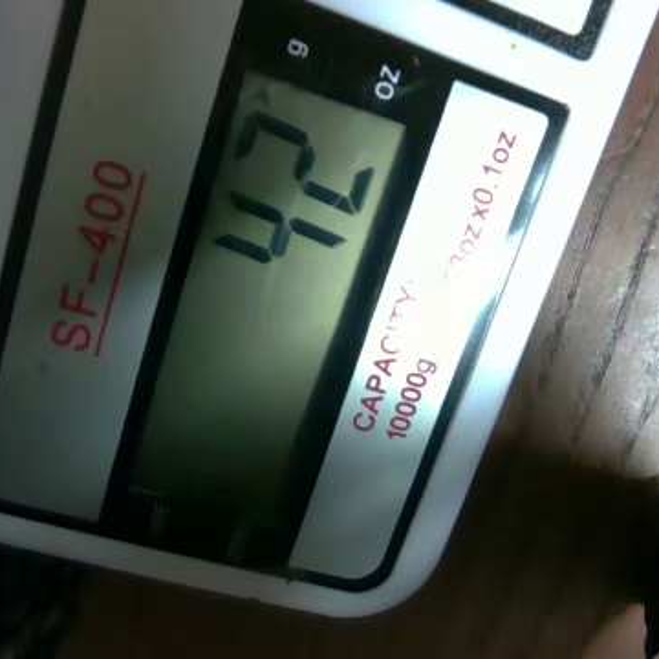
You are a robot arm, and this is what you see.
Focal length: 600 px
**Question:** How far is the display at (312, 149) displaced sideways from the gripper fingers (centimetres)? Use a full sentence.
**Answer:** The side-to-side move that centers the gripper on the display at (312, 149) is 0.5 centimeters to the left.

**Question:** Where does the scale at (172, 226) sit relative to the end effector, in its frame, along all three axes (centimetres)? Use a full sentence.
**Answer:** To bring the fingertips to the scale, the gripper must move 2.2 centimeters to the left, 5.2 centimeters up and 0.3 centimeters back.

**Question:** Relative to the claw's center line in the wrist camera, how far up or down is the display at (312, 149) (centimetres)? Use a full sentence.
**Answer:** In the end effector frame, the vertical misalignment between the approach axis and the display at (312, 149) is 6.1 centimeters up.

